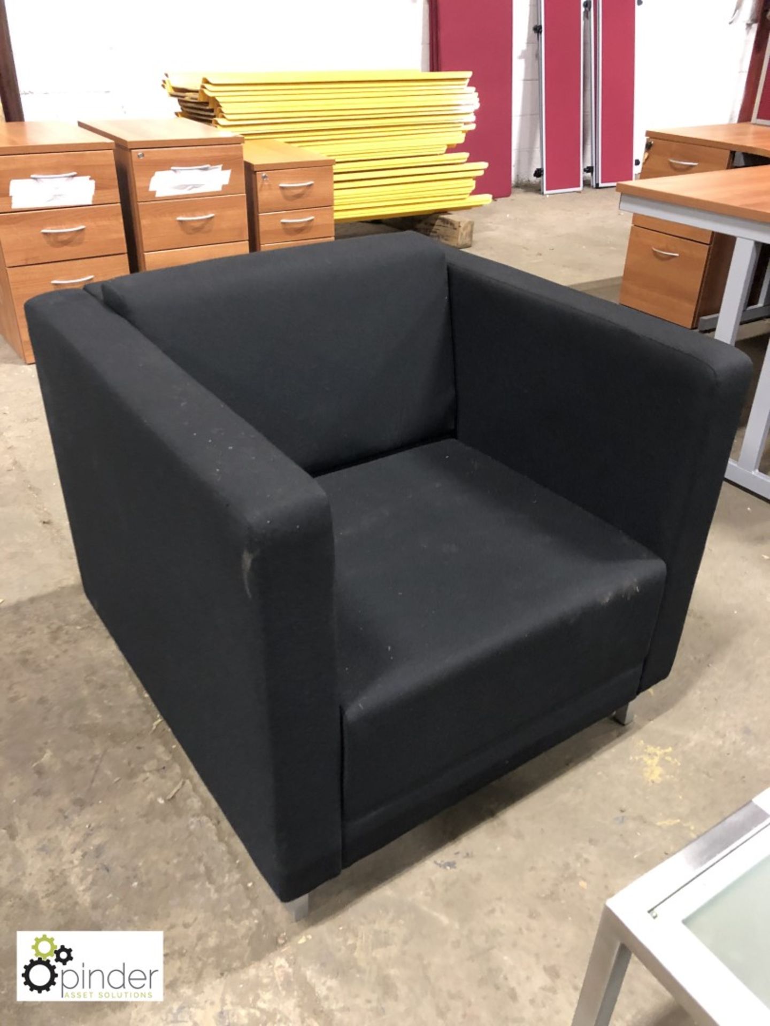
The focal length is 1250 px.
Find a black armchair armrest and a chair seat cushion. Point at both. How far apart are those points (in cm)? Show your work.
Black armchair armrest: pixel (203, 578), depth ≈ 147.6 cm
Chair seat cushion: pixel (469, 613), depth ≈ 165.7 cm
Gap across the image ≈ 33.0 cm
Depth gap = 165.7 − 147.6 = 18.1 cm
Distance = √(gap across the image² + depth gap²) = √(33.0² + 18.1²) = 37.6 cm
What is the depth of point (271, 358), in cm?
187.4
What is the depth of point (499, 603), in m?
1.675
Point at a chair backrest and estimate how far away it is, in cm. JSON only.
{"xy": [312, 341], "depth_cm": 190.9}
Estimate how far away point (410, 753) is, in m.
1.596
